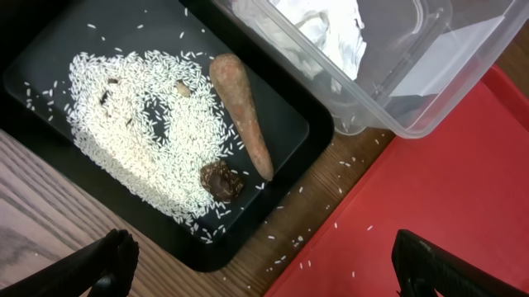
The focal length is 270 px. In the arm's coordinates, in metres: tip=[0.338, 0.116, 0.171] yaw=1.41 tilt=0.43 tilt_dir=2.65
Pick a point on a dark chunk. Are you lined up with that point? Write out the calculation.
Dark chunk: at (221, 179)
Spot straight below the gripper: (238, 174)
Gap right in the image ≈ -0.017 m
Gap up in the image ≈ -0.002 m
Image right, in the arm's axes = (cos(yaw), sin(yaw)) = (cos(1.41), sin(1.41)) = (0.160, 0.987)
Image up, in the arm's axes = (-sin(yaw), cos(yaw)) = (-0.987, 0.160)
Move = gap right · image right + gap up · image up = -0.017 · (0.160, 0.987) + (-0.002) · (-0.987, 0.160) = (-0.001, -0.017) m
Target = tip + move = (0.338, 0.116) + (-0.001, -0.017) = (0.337, 0.099) m
Distance to move = √((-0.001)² + (-0.017)²) = 0.017 m
Lined up (within 0.02 m)? 0.017 < 0.02, so yes
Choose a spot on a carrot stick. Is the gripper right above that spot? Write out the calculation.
Carrot stick: at (244, 111)
Spot straight below the gripper: (238, 174)
Gap right in the image ≈ 0.003 m
Gap up in the image ≈ 0.060 m
Image right, in the arm's axes = (cos(yaw), sin(yaw)) = (cos(1.41), sin(1.41)) = (0.160, 0.987)
Image up, in the arm's axes = (-sin(yaw), cos(yaw)) = (-0.987, 0.160)
Move = gap right · image right + gap up · image up = 0.003 · (0.160, 0.987) + 0.060 · (-0.987, 0.160) = (-0.059, 0.013) m
Target = tip + move = (0.338, 0.116) + (-0.059, 0.013) = (0.279, 0.129) m
Distance to move = √((-0.059)² + 0.013²) = 0.060 m
Lined up (within 0.02 m)? 0.060 ≥ 0.02, so no
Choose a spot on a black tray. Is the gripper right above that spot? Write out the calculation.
Black tray: at (50, 49)
Spot straight below the gripper: (238, 174)
Gap right in the image ≈ -0.170 m
Gap up in the image ≈ 0.114 m
Image right, in the arm's axes = (cos(yaw), sin(yaw)) = (cos(1.41), sin(1.41)) = (0.160, 0.987)
Image up, in the arm's axes = (-sin(yaw), cos(yaw)) = (-0.987, 0.160)
Move = gap right · image right + gap up · image up = -0.170 · (0.160, 0.987) + 0.114 · (-0.987, 0.160) = (-0.140, -0.150) m
Target = tip + move = (0.338, 0.116) + (-0.140, -0.150) = (0.198, -0.034) m
Distance to move = √((-0.140)² + (-0.150)²) = 0.205 m
Lined up (within 0.02 m)? 0.205 ≥ 0.02, so no
